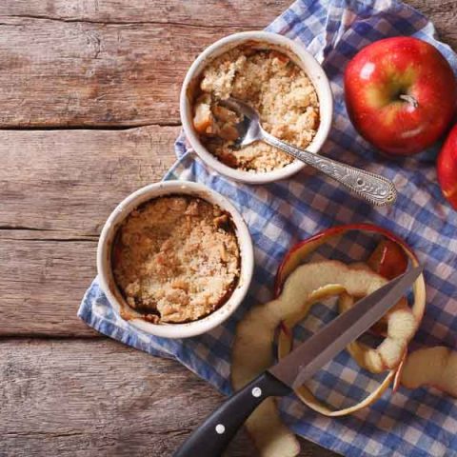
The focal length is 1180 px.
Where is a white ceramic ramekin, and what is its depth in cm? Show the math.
Location: (128, 209)
Endpoints: (122, 202), (228, 314)
Apparent size = sqrt((228 - 122)^2 + (314 - 202)^2) = 154 px
Physical size ≈ 9.2 cm
Distance from the camera = focal length * physical size / apparent size = 1180 * 9.2 / 154 = 70.5 cm
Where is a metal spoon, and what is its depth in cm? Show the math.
Location: (323, 164)
Endpoints: (224, 103), (393, 200)
Apparent size = sqrt((393 - 224)^2 + (200 - 103)^2) = 195 px
Physical size ≈ 11.6 cm
Distance from the camera = focal length * physical size / apparent size = 1180 * 11.6 / 195 = 70.2 cm
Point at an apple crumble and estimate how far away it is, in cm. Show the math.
Location: (176, 259)
Endpoints: (133, 307), (220, 208)
Apparent size = sqrt((220 - 133)^2 + (307 - 208)^2) = 132 px
Physical size ≈ 7.9 cm
Distance from the camera = focal length * physical size / apparent size = 1180 * 7.9 / 132 = 70.6 cm
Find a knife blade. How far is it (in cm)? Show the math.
Location: (341, 331)
Endpoints: (280, 379), (423, 268)
Apparent size = sqrt((423 - 280)^2 + (379 - 268)^2) = 181 px
Physical size ≈ 10.9 cm
Distance from the camera = focal length * physical size / apparent size = 1180 * 10.9 / 181 = 71.1 cm
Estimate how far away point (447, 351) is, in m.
0.73
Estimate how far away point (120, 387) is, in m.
0.75
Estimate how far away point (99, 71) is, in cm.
76.3
